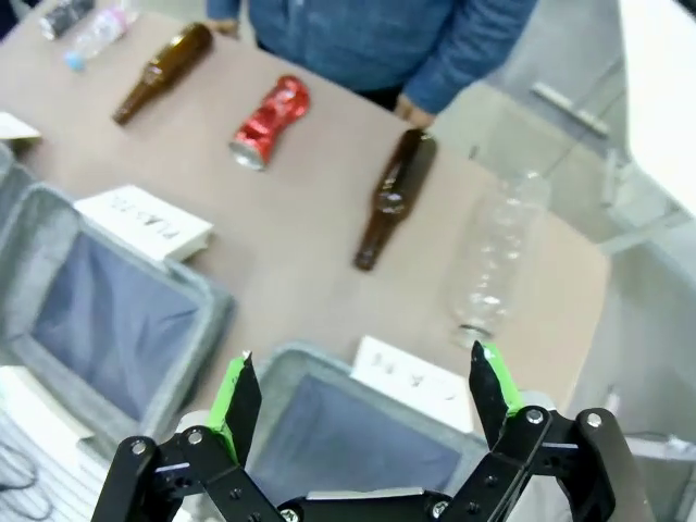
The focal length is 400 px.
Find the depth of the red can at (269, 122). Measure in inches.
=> About 17.5 inches.
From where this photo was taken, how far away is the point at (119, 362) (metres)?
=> I'd say 0.387 metres.
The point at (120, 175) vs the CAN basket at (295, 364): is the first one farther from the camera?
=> yes
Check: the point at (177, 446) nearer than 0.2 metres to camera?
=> yes
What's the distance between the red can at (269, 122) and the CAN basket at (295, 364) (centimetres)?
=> Around 28.1 centimetres.
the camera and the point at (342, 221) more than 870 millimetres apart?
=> no
